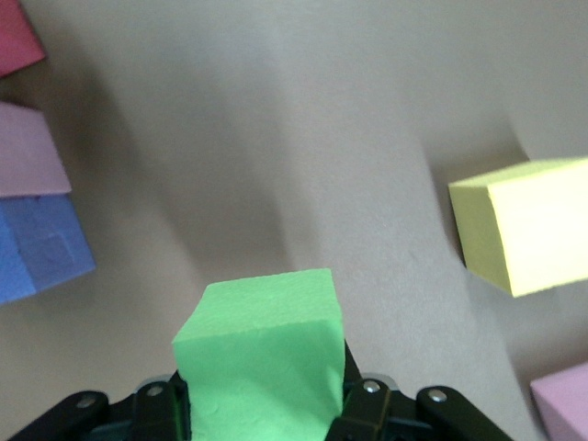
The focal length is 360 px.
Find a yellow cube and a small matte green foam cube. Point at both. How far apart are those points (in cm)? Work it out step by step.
Yellow cube: pixel (521, 215), depth ≈ 18.8 cm
Small matte green foam cube: pixel (260, 346), depth ≈ 11.9 cm
Offset across the image ≈ 14.0 cm
Depth offset = 18.8 - 11.9 = 6.9 cm
Distance = sqrt(offset across the image^2 + depth offset^2) = sqrt(14.0^2 + 6.9^2) = 15.6 cm
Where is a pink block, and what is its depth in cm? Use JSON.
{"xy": [31, 169], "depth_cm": 22.5}
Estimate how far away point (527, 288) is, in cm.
19.3
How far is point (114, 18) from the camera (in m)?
0.241
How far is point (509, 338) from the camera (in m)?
0.259
